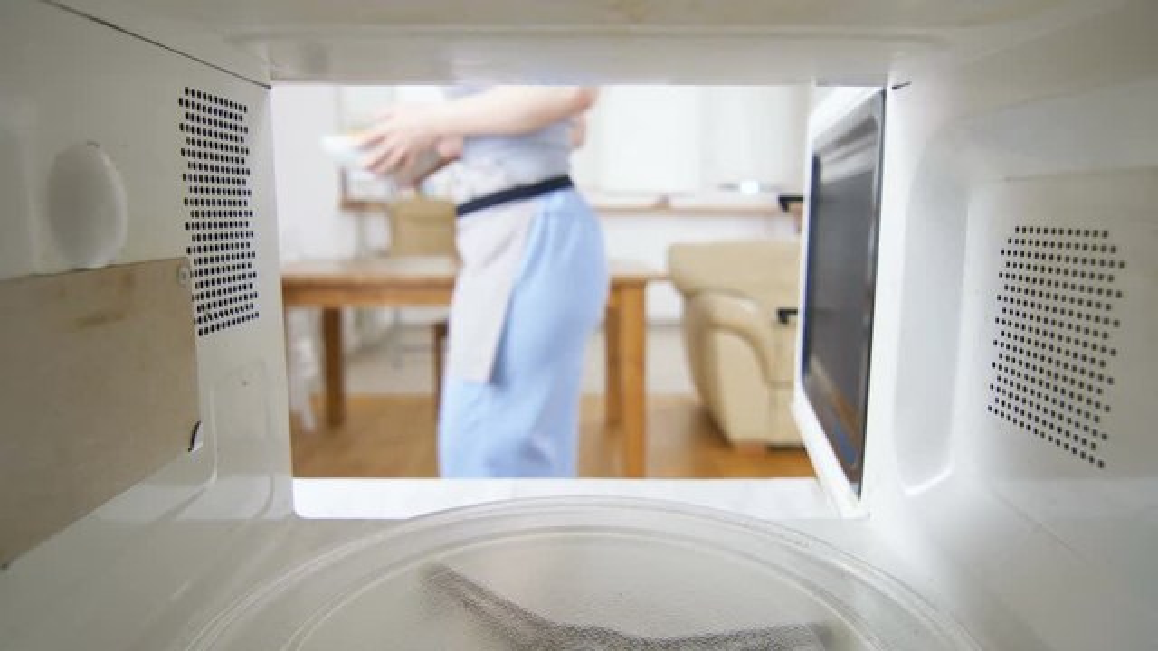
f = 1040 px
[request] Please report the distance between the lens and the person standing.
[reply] about 219 cm
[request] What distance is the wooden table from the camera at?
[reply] about 330 cm
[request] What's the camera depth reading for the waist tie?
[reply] about 217 cm
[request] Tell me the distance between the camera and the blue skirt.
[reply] about 221 cm
